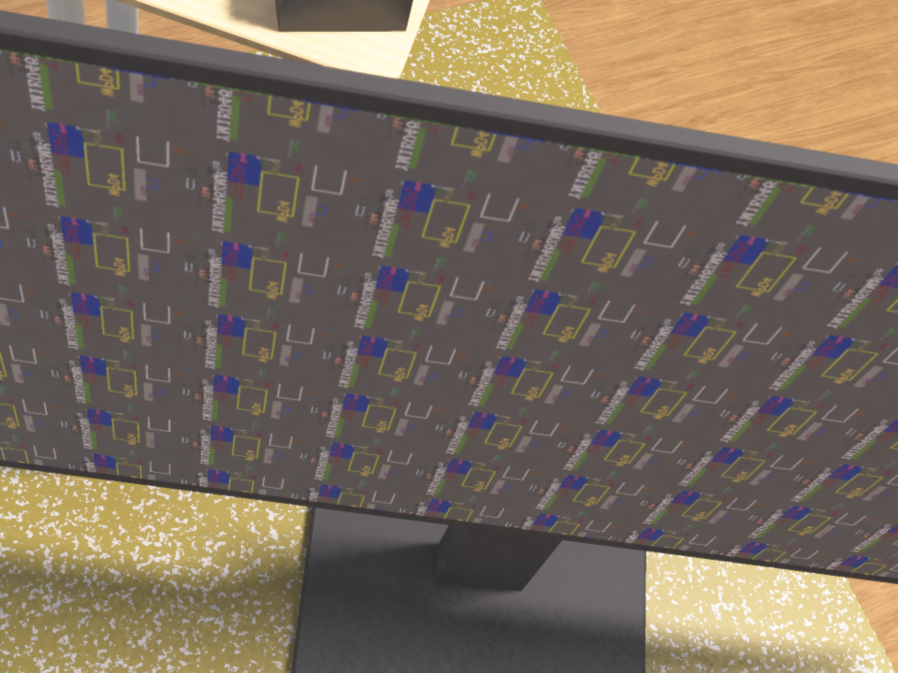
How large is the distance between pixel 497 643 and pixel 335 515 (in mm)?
129

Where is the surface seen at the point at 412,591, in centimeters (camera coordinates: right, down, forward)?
(-2.2, 15.9, 85.8)

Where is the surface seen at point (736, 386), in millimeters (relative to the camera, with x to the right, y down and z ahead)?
(118, 21, 564)

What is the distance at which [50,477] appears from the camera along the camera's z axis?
85.9 centimetres

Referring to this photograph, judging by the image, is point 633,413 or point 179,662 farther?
point 179,662

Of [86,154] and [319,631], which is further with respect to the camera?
[319,631]

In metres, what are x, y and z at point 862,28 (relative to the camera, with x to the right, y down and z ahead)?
(0.677, -0.504, 2.247)

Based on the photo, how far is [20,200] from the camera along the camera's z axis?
0.477 metres

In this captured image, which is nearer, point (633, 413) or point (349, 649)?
point (633, 413)

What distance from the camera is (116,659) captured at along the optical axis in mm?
817

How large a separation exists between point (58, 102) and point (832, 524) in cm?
45.0

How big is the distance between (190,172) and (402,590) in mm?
460

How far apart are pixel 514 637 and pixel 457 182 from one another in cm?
47.5

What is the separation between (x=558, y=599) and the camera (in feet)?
2.862

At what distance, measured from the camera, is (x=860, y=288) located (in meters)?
0.487

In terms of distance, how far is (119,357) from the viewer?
22.98 inches

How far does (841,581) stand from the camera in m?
0.924

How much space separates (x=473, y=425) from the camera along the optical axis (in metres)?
0.620

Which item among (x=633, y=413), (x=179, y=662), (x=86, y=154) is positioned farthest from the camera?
(x=179, y=662)

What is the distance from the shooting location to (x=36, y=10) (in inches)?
77.72

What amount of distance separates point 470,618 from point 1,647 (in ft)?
0.923

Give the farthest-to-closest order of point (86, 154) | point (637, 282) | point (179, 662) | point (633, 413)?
point (179, 662)
point (633, 413)
point (637, 282)
point (86, 154)

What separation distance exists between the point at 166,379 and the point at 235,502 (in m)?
0.287
